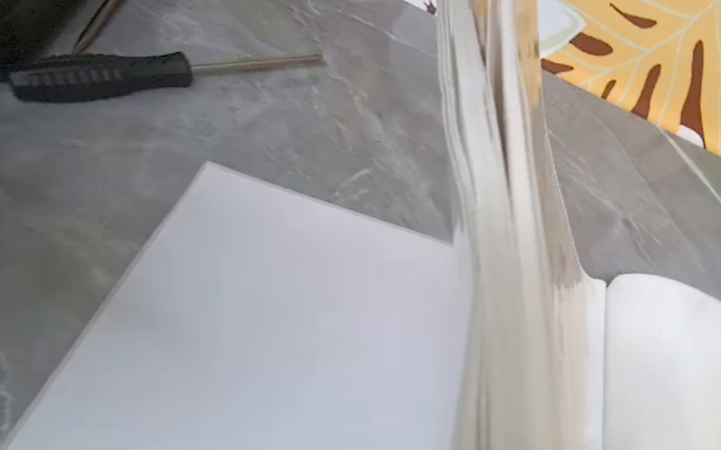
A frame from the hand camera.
the spot at (x=570, y=111) distance from viewpoint	405 mm
the spot at (x=349, y=214) distance from viewpoint	309 mm
the spot at (x=615, y=272) depth estimate	306 mm
depth to the spot at (x=66, y=300)	258 mm
depth reading for the spot at (x=189, y=155)	321 mm
